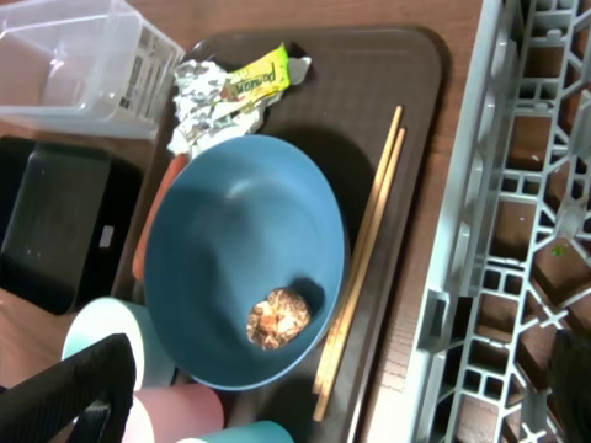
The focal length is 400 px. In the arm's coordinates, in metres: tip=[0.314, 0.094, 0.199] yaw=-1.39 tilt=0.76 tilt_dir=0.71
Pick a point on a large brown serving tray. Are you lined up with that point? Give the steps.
Large brown serving tray: at (376, 71)
Where the gripper would land, going straight down: (472, 329)
Gap right in the image ≈ -0.071 m
Gap up in the image ≈ 0.214 m
Image right, in the arm's axes = (cos(yaw), sin(yaw)) = (cos(-1.39), sin(-1.39)) = (0.180, -0.984)
Image up, in the arm's axes = (-sin(yaw), cos(yaw)) = (0.984, 0.180)
Move = gap right × image right + gap up × image up = -0.071 × (0.180, -0.984) + 0.214 × (0.984, 0.180) = (0.198, 0.108) m
Goal = tip + move = (0.314, 0.094) + (0.198, 0.108) = (0.512, 0.202) m
Distance to move = √(0.198² + 0.108²) = 0.226 m
Lined up (within 0.02 m)? 0.226 ≥ 0.02, so no
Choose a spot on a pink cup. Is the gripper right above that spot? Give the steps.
Pink cup: at (175, 411)
Where the gripper would land, going straight down: (472, 329)
Gap right in the image ≈ -0.220 m
Gap up in the image ≈ -0.068 m
Image right, in the arm's axes = (cos(yaw), sin(yaw)) = (cos(-1.39), sin(-1.39)) = (0.180, -0.984)
Image up, in the arm's axes = (-sin(yaw), cos(yaw)) = (0.984, 0.180)
Move = gap right × image right + gap up × image up = -0.220 × (0.180, -0.984) + (-0.068) × (0.984, 0.180) = (-0.107, 0.204) m
Goal = tip + move = (0.314, 0.094) + (-0.107, 0.204) = (0.207, 0.298) m
Distance to move = √((-0.107)² + 0.204²) = 0.230 m
Lined up (within 0.02 m)? 0.230 ≥ 0.02, so no
